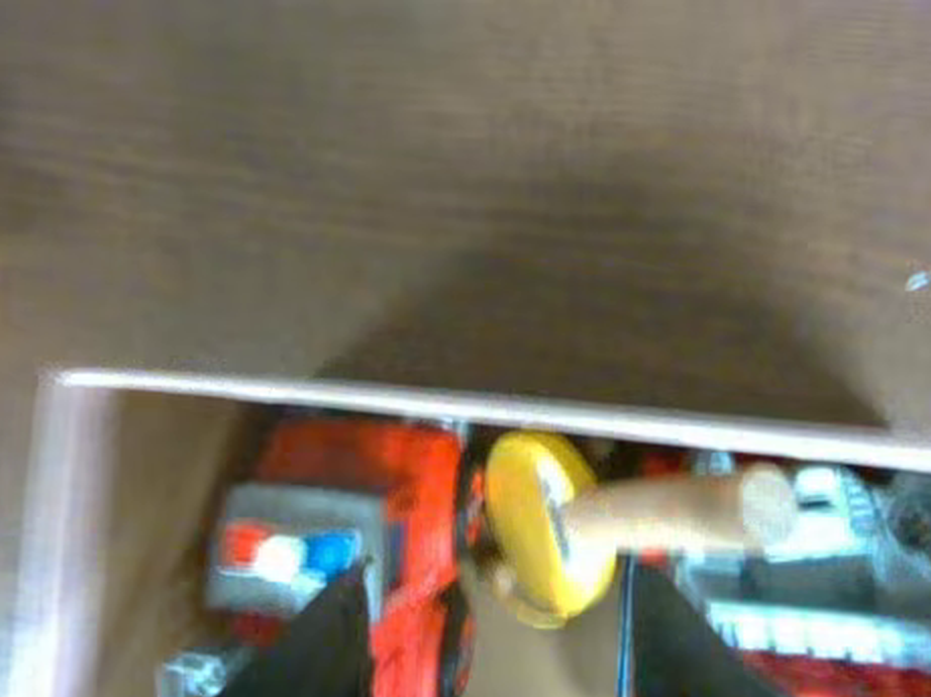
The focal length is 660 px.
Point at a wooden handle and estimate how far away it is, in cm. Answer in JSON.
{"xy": [723, 512], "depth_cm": 11.6}
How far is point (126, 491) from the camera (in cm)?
13.5
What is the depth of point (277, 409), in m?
0.186
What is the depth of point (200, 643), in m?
0.148
